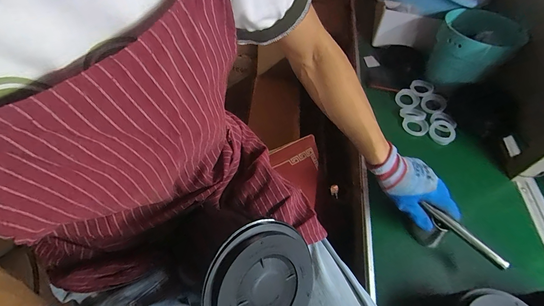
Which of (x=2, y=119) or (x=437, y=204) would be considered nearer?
(x=2, y=119)

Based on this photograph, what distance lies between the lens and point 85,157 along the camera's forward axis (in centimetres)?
19.3

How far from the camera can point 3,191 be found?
168 mm

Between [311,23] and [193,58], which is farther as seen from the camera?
[311,23]

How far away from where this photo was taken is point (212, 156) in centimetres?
38.1

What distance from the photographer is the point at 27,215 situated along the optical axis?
0.185 meters

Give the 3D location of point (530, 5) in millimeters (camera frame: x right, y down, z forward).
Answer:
(707, -402, 735)

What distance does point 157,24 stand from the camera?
0.174 meters

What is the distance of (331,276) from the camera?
1.127ft

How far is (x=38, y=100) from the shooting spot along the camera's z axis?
0.496 feet

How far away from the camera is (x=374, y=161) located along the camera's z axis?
1.456 feet

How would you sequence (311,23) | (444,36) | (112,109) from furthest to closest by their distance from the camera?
(444,36) → (311,23) → (112,109)

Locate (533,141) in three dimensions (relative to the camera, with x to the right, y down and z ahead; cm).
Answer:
(59.1, -2.6, 60.7)

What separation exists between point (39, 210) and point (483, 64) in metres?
0.854

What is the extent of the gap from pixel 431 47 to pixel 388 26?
5.47 inches

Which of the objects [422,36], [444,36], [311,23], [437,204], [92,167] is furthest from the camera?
[422,36]

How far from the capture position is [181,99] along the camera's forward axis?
8.33 inches

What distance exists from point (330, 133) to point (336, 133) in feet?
0.101

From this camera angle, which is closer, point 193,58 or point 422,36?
point 193,58

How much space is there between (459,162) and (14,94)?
804mm

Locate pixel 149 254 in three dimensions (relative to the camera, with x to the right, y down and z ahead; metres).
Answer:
(-0.166, 0.137, 0.364)

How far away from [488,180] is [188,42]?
70.9cm

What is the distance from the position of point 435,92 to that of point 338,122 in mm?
471
